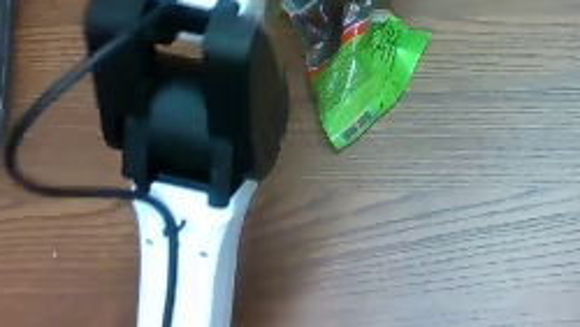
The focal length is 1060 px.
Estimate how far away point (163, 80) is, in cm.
59.0
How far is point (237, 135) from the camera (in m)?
0.566
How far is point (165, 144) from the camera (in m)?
0.588
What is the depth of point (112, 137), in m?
0.593
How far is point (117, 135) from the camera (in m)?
0.593
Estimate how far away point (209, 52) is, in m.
0.530
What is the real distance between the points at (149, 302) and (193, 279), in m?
0.036
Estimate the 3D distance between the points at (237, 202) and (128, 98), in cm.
9.8
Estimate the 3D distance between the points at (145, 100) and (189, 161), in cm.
4.2
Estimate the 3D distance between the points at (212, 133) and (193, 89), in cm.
3.2
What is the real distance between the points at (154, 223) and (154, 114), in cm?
7.2
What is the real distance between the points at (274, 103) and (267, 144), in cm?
2.5
